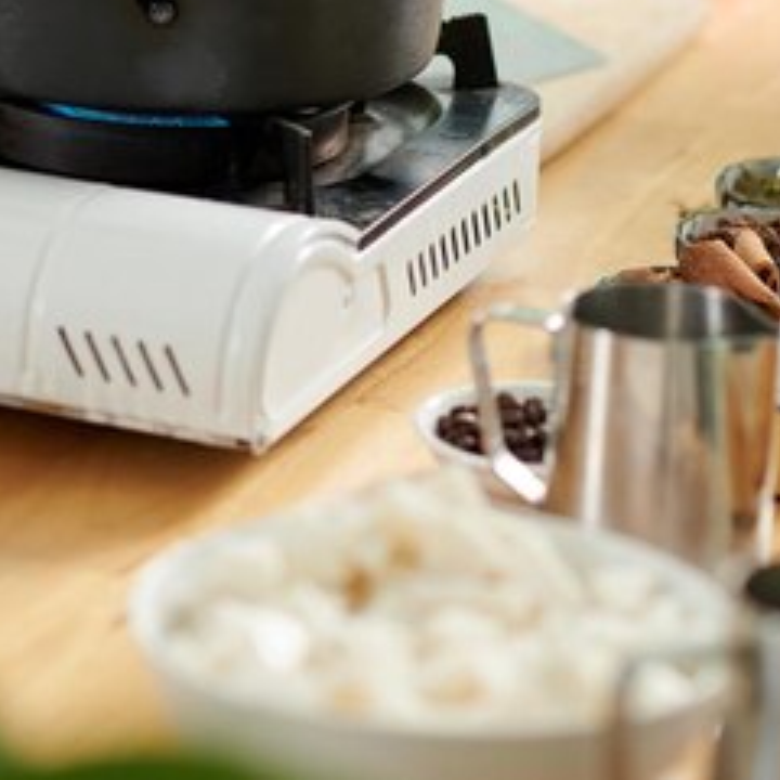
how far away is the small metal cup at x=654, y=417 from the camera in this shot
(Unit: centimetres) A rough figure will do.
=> about 127 cm
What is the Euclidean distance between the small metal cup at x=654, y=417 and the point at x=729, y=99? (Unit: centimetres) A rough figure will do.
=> about 65 cm
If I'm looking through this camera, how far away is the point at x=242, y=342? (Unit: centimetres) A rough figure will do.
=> about 140 cm
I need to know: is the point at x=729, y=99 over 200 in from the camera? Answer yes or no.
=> no
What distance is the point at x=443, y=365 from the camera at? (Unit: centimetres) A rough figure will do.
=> about 153 cm
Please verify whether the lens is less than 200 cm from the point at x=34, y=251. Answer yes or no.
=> yes
